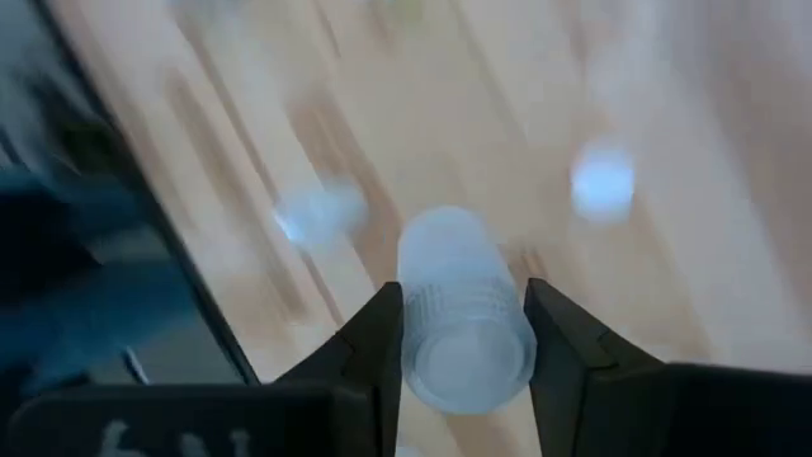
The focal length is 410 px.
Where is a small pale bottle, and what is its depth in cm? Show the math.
Pixel: (464, 333)
Opposite edges: (405, 313), (522, 308)
Size in pixels = √((522 − 405)² + (313 − 308)²) = 117 px
Real size ≈ 2.5 cm
Depth = focal length × real size / size in pixels = 410 × 2.5 / 117 = 8.8 cm
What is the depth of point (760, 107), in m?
0.208
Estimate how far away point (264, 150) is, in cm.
30.3
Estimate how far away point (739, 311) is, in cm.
23.1
